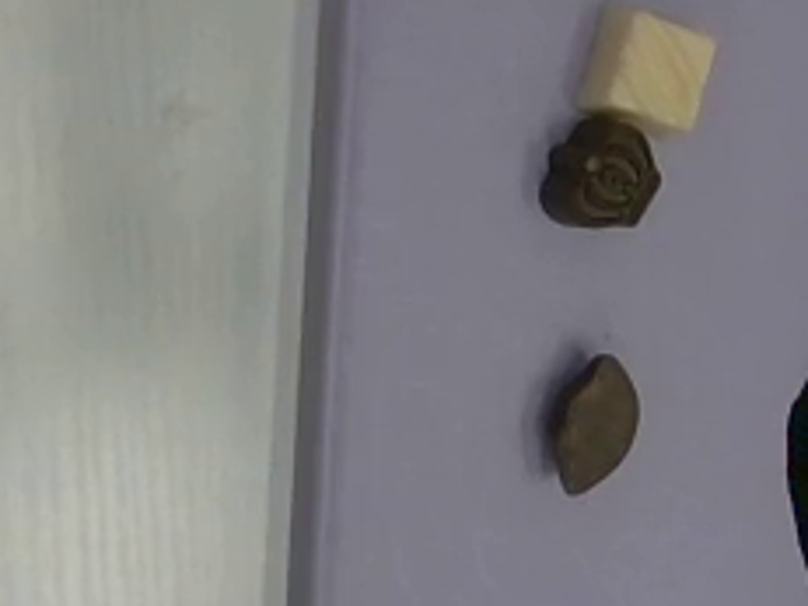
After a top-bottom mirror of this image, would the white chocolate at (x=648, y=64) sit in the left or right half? right
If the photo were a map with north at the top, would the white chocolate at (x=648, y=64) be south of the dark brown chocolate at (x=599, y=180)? no
